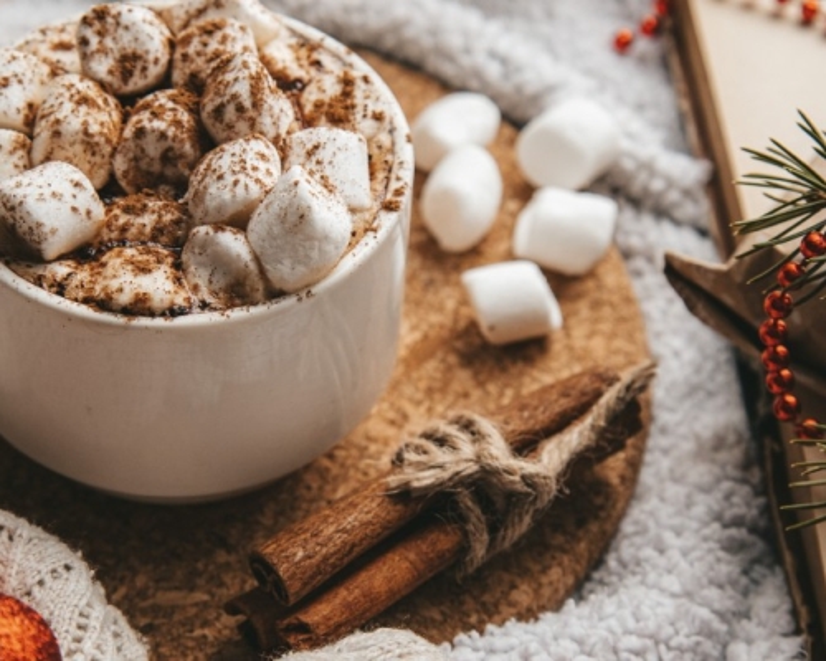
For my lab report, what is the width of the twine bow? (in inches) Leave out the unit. 1.0
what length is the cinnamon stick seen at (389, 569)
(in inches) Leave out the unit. 3.2
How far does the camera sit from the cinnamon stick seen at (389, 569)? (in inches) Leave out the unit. 13.6
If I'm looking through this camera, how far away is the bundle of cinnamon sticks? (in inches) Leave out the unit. 13.9
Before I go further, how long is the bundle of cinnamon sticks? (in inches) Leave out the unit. 3.3
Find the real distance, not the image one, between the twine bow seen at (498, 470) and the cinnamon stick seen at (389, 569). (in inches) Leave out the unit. 1.1
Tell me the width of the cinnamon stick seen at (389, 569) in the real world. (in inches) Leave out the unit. 0.4
